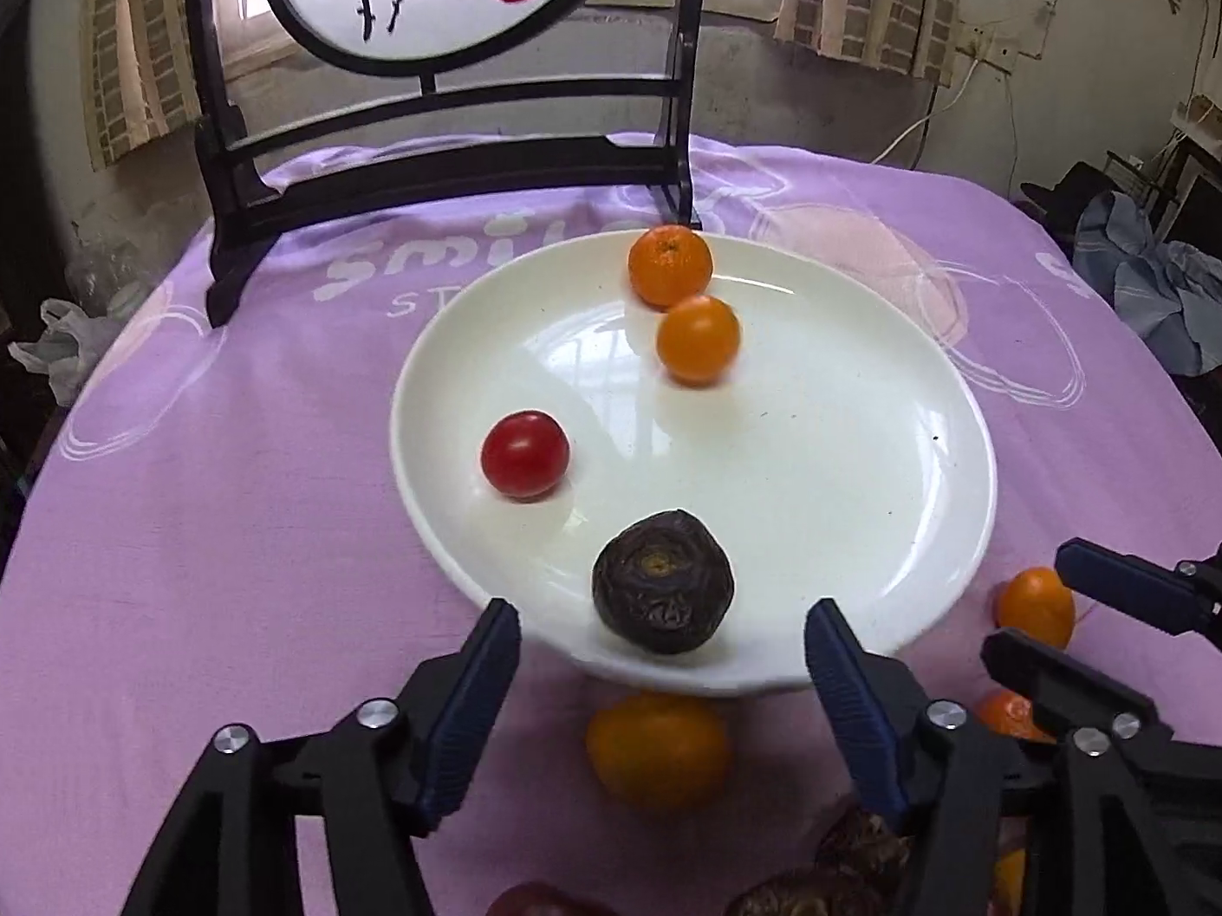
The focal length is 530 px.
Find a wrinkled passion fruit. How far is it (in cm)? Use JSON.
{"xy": [660, 580], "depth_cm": 15.9}
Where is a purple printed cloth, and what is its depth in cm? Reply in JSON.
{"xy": [217, 556], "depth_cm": 17.0}
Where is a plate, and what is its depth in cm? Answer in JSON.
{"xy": [839, 466], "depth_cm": 22.4}
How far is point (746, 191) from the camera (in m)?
0.386
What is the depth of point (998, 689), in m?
0.170
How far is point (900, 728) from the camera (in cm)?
7.2
